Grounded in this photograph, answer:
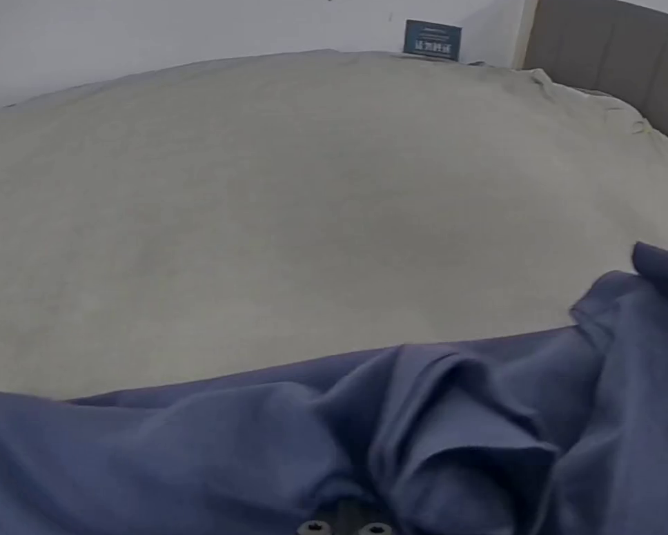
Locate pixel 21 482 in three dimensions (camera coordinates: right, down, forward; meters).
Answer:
(-0.112, 0.069, 0.094)

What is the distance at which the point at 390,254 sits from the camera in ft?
0.762

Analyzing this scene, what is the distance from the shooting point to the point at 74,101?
580 millimetres

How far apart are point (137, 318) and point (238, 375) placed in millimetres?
69

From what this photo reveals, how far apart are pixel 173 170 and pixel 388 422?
0.280m

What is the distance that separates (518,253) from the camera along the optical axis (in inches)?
9.72

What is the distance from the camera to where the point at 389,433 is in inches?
4.27

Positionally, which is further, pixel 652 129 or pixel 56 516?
pixel 652 129

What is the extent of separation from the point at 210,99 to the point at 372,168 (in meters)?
0.299

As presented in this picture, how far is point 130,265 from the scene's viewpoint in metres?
0.212

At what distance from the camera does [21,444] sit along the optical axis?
0.325 ft

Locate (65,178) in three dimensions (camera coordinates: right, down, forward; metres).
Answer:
(-0.245, -0.091, 0.304)

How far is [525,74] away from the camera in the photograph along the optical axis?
885 millimetres

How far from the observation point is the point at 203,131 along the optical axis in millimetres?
381

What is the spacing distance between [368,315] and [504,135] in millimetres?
361

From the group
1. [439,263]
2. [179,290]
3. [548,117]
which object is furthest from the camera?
[548,117]

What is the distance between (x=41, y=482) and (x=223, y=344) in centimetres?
9.9

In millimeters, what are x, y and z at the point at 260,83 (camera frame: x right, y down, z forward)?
(-113, -287, 566)

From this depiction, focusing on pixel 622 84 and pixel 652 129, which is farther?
pixel 622 84

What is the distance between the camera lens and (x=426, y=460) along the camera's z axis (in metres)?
0.101

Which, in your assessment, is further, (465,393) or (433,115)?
(433,115)

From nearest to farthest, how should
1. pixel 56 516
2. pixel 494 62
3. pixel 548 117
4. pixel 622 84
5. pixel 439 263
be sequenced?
pixel 56 516
pixel 439 263
pixel 548 117
pixel 622 84
pixel 494 62

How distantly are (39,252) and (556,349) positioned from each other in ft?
1.015
